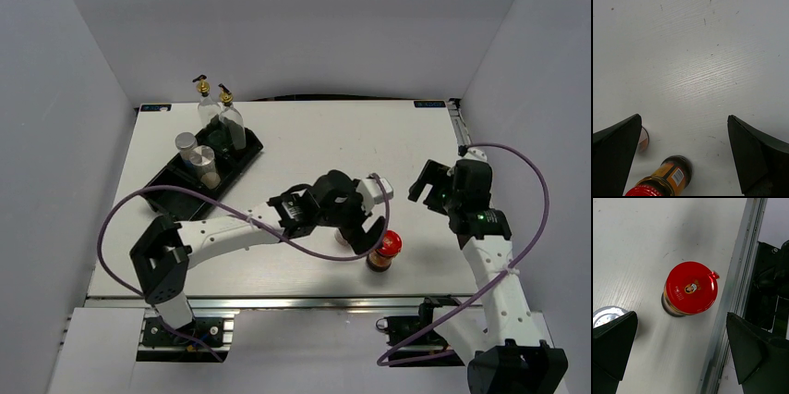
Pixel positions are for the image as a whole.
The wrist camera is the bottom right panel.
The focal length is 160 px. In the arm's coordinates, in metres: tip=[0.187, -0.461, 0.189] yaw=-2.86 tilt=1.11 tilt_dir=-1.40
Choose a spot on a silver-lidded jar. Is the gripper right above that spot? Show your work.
Silver-lidded jar: pixel (605, 317)
Spot straight below the gripper: (665, 324)
Offset right in the picture ≈ -0.109 m
Offset up in the picture ≈ 0.011 m
Picture right, in the arm's axes = (cos(yaw), sin(yaw)) = (cos(-2.86), sin(-2.86)) = (-0.961, -0.278)
Picture up, in the arm's axes = (-sin(yaw), cos(yaw)) = (0.278, -0.961)
Move = offset right × picture right + offset up × picture up = -0.109 × (-0.961, -0.278) + 0.011 × (0.278, -0.961) = (0.108, 0.020) m
New position = tip + move = (0.187, -0.461) + (0.108, 0.020) = (0.295, -0.441) m
Length of the move = √(0.108² + 0.020²) = 0.110 m
Lined up (within 0.02 m)? 0.110 ≥ 0.02, so no
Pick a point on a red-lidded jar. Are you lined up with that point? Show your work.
Red-lidded jar: pixel (690, 288)
Spot straight below the gripper: (665, 324)
Offset right in the picture ≈ 0.018 m
Offset up in the picture ≈ 0.036 m
Picture right, in the arm's axes = (cos(yaw), sin(yaw)) = (cos(-2.86), sin(-2.86)) = (-0.961, -0.278)
Picture up, in the arm's axes = (-sin(yaw), cos(yaw)) = (0.278, -0.961)
Move = offset right × picture right + offset up × picture up = 0.018 × (-0.961, -0.278) + 0.036 × (0.278, -0.961) = (-0.007, -0.040) m
New position = tip + move = (0.187, -0.461) + (-0.007, -0.040) = (0.180, -0.501) m
Length of the move = √((-0.007)² + (-0.040)²) = 0.041 m
Lined up (within 0.02 m)? 0.041 ≥ 0.02, so no
